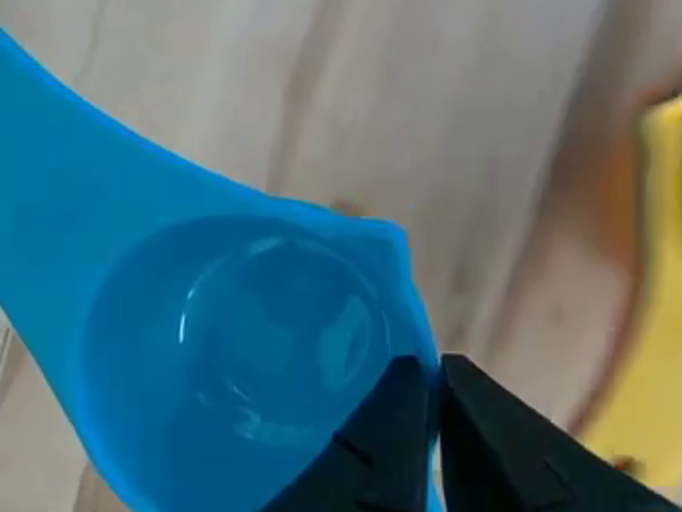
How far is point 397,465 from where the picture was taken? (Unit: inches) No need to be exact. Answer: 3 in.
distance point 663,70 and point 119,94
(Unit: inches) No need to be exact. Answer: 8 in.
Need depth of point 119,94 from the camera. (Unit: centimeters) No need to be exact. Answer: 26 cm.
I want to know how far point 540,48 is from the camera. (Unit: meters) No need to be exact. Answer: 0.23 m.
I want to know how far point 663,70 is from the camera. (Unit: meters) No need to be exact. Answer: 0.23 m.
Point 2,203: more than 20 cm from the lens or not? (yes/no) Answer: No.
